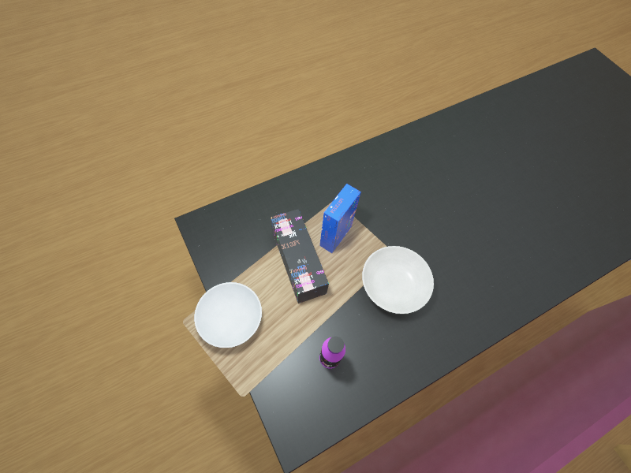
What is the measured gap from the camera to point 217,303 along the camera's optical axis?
858mm

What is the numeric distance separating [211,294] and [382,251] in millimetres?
405

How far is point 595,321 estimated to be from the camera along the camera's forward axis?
1.498 meters

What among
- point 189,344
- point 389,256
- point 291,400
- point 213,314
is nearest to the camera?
point 291,400

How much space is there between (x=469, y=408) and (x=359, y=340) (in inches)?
27.63

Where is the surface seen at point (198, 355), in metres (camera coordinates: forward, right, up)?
(1.695, -0.523, -0.531)

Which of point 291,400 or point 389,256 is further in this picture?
point 389,256

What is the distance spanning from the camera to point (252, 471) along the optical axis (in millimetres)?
1504

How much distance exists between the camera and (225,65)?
2540 millimetres

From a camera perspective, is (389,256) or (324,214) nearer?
(324,214)

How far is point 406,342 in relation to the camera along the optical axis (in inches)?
33.42

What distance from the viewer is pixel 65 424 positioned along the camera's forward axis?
1.549 m

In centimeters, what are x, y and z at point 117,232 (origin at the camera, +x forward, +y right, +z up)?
(194.9, -101.6, 2.2)

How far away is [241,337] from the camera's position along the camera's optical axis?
81.8cm

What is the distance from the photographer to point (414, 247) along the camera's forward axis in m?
0.958

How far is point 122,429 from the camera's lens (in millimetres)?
1551

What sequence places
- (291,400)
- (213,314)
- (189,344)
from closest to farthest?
(291,400), (213,314), (189,344)

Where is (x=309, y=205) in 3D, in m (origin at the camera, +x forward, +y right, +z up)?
(0.999, -0.016, 0.082)

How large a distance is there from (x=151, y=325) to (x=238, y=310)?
108.6 centimetres

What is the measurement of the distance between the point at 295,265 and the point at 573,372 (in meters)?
0.783

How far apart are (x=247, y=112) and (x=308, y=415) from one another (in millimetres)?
1994

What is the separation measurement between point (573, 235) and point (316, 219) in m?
0.676
